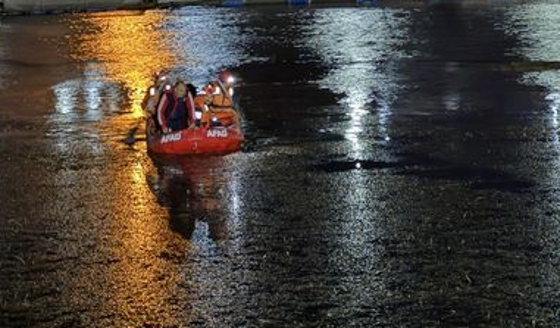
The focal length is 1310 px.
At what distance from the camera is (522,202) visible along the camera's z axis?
1467 cm

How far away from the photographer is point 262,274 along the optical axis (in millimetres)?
12302

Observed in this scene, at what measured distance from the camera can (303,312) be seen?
11.1m

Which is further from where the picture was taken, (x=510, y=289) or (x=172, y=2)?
(x=172, y=2)

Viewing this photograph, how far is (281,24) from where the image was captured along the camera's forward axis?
34.9 meters

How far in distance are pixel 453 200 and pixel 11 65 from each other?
1609cm

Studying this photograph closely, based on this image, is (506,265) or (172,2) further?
(172,2)

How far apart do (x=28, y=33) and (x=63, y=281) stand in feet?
77.9

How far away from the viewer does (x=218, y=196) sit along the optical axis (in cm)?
1567

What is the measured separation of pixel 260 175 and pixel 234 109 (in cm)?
295

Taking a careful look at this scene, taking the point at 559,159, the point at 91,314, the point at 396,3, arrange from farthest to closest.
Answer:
the point at 396,3 → the point at 559,159 → the point at 91,314

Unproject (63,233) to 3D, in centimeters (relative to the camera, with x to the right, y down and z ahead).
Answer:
(-233, 74, 1419)

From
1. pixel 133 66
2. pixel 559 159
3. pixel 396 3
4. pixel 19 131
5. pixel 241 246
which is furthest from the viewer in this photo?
pixel 396 3

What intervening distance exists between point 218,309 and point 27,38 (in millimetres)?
23675

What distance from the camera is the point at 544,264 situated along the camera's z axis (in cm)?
1220

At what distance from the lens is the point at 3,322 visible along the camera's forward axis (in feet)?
36.6

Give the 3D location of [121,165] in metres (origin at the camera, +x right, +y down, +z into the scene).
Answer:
(-2.14, 0.02, 17.77)

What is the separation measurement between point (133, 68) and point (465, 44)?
7.48m

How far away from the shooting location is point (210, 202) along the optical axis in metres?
15.4

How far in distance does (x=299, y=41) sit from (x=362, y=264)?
1889 cm

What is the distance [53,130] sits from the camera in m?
20.7

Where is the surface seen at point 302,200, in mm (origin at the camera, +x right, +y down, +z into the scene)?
(257, 427, 15239)

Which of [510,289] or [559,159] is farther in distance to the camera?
[559,159]
